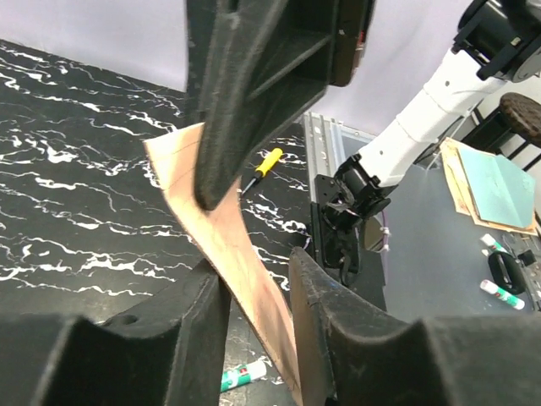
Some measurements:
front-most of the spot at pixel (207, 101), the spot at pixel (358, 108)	The spot at pixel (207, 101)
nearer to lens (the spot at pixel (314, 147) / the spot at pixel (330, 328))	The spot at pixel (330, 328)
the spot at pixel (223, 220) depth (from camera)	137 millimetres
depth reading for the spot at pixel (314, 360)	68 millimetres
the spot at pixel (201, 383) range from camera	73 millimetres
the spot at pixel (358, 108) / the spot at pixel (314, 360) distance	818 millimetres
